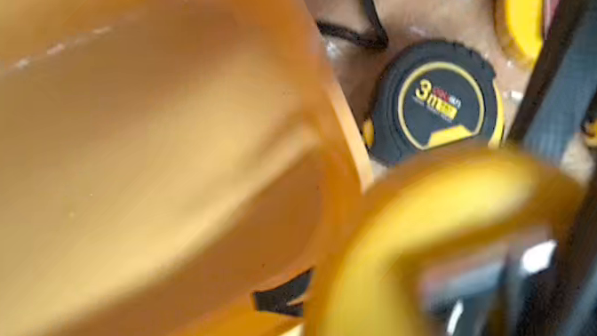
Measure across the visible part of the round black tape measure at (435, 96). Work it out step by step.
Actual size ≈ 5.7 cm
Endpoints: (372, 110), (495, 84)
Size in the image = √((495 − 372)² + (110 − 84)²) = 126 px
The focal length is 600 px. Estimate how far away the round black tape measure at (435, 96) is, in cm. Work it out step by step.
Distance = focal length × actual size ÷ size in the image = 600 × 5.7 ÷ 126 = 27.1 cm
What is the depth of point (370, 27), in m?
0.301
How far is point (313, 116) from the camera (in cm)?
28.9
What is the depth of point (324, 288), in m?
0.087
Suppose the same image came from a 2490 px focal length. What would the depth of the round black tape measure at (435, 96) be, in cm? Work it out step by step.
Distance = focal length × actual size ÷ size in the image = 2490 × 5.7 ÷ 126 = 112.6 cm
